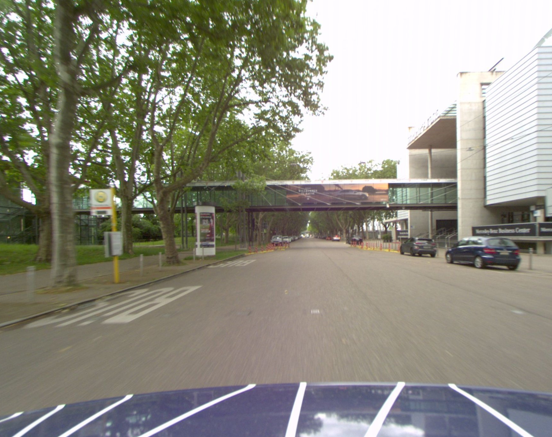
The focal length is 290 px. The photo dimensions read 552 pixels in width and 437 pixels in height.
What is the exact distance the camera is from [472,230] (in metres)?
26.6

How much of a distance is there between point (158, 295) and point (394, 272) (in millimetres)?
9029

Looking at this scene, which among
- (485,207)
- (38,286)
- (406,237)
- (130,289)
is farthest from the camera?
(406,237)

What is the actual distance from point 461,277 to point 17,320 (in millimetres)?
13224

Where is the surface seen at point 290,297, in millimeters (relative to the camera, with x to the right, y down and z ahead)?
(422, 2122, 7682)

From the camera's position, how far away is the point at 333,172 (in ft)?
261

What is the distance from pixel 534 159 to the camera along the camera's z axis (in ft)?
63.2

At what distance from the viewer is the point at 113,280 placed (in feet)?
40.6

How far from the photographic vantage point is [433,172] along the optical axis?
41.2 metres

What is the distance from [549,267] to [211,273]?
17101mm

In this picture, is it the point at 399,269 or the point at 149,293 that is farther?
the point at 399,269

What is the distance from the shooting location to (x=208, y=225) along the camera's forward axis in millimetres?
21439

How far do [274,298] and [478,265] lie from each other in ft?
35.7

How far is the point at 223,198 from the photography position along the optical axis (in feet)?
100

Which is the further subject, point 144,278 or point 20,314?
point 144,278

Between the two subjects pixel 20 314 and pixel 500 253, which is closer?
pixel 20 314

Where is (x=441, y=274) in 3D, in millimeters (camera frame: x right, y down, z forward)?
(6964, 2319, 11376)

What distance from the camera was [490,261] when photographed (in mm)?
12110

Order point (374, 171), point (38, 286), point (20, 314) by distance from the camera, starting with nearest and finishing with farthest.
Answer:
point (20, 314), point (38, 286), point (374, 171)

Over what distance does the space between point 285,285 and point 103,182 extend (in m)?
25.9

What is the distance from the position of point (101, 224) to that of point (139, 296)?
4859cm

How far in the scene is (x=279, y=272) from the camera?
1294cm

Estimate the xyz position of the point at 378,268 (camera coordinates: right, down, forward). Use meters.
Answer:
(4.88, 2.37, 13.12)
